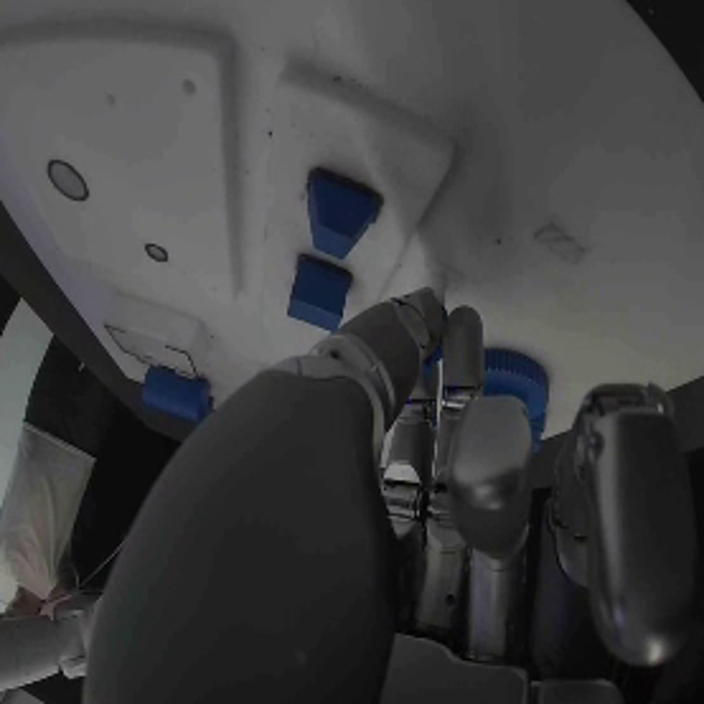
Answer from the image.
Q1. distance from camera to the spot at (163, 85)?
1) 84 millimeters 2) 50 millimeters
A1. 1

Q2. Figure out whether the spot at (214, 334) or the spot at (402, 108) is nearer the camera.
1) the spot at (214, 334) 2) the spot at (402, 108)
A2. 2

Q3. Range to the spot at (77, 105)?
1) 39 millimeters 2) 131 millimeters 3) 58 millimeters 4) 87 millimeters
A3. 4

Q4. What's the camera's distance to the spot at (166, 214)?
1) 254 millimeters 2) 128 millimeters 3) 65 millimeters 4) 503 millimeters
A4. 2

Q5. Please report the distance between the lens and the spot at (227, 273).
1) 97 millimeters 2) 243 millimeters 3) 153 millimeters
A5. 3

